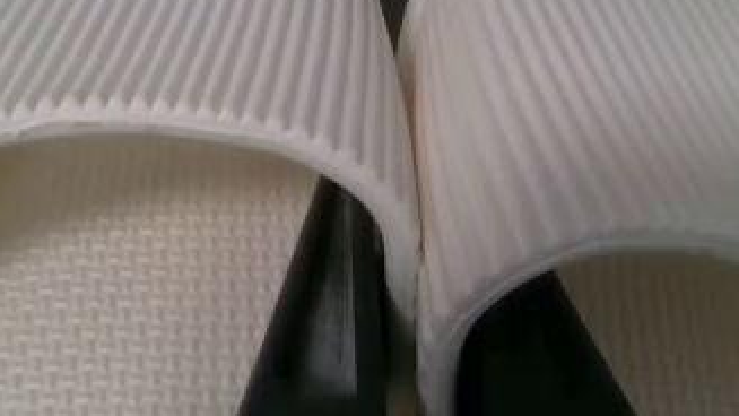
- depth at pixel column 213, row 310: 5.0 inches
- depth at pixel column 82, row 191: 5.3 inches
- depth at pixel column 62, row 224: 5.2 inches
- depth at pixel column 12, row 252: 5.0 inches
